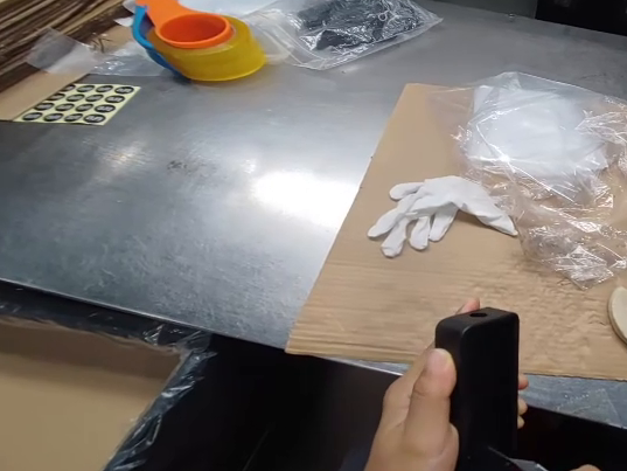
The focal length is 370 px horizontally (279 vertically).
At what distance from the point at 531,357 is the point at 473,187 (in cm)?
21.6

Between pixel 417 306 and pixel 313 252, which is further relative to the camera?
pixel 313 252

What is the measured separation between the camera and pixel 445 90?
454 mm

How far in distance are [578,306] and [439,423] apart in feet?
0.63

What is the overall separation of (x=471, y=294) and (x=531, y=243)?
8.3 cm

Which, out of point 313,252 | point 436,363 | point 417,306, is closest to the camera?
point 436,363

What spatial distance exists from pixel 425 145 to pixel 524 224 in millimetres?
181

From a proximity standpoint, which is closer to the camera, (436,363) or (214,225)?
(436,363)

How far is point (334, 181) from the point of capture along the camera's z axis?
0.44m

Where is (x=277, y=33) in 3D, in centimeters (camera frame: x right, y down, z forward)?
(-4.7, -35.5, 55.6)

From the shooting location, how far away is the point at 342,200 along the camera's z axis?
0.42 metres

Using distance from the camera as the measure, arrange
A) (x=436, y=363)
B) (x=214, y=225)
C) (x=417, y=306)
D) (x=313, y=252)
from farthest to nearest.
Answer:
(x=214, y=225)
(x=313, y=252)
(x=417, y=306)
(x=436, y=363)

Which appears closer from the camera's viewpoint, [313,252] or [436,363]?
[436,363]

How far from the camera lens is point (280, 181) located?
1.513ft

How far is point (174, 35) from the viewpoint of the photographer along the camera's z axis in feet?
1.84

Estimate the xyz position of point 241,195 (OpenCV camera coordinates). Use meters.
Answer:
(-0.066, -0.056, 0.465)

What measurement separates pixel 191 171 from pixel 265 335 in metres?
0.25

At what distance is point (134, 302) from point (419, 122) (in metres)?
0.35

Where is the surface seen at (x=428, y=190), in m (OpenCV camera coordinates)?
(0.102, -0.058, 0.366)

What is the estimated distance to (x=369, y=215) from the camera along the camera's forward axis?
40.2cm

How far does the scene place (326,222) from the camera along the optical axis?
16.35 inches

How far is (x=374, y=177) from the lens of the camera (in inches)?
16.71

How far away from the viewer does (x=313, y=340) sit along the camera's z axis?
0.35m
